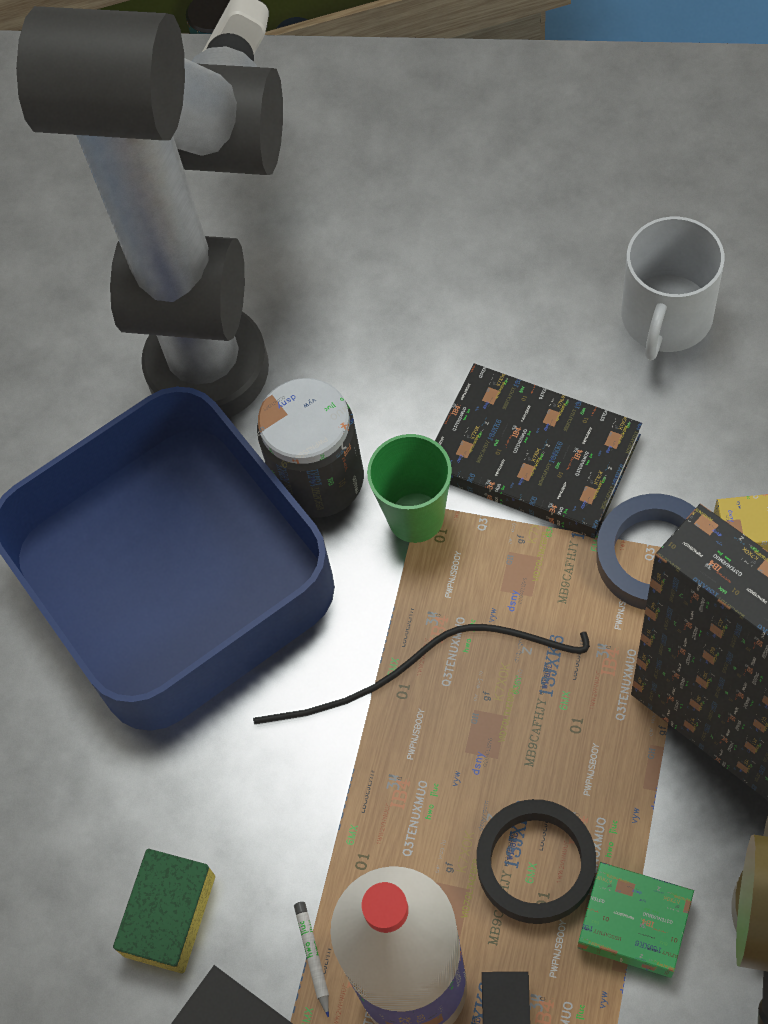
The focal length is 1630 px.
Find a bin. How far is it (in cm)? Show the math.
Location: (165, 556)
Edge pixels: (84, 438), (250, 670)
Size in pixels = √((250 - 84)² + (670 - 438)²) = 285 px
Actual size ≈ 26.5 cm
Distance = focal length · actual size / size in pixels = 1630 · 26.5 / 285 = 151.6 cm
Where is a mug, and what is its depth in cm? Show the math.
Location: (671, 270)
Edge pixels: (666, 351), (679, 217)
Size in pixels = √((679 - 666)² + (351 - 217)²) = 135 px
Actual size ≈ 12.8 cm
Distance = focal length · actual size / size in pixels = 1630 · 12.8 / 135 = 154.5 cm
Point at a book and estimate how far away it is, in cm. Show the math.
Location: (536, 449)
Edge pixels: (447, 416), (619, 481)
Size in pixels = √((619 - 447)² + (481 - 416)²) = 184 px
Actual size ≈ 17.5 cm
Distance = focal length · actual size / size in pixels = 1630 · 17.5 / 184 = 155.0 cm
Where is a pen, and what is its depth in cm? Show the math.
Location: (312, 955)
Edge pixels: (299, 902), (327, 1016)
Size in pixels = √((327 - 299)² + (1016 - 902)²) = 117 px
Actual size ≈ 9.6 cm
Distance = focal length · actual size / size in pixels = 1630 · 9.6 / 117 = 133.7 cm
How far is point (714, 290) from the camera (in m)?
1.523
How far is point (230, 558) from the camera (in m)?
1.527
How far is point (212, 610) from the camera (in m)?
1.506
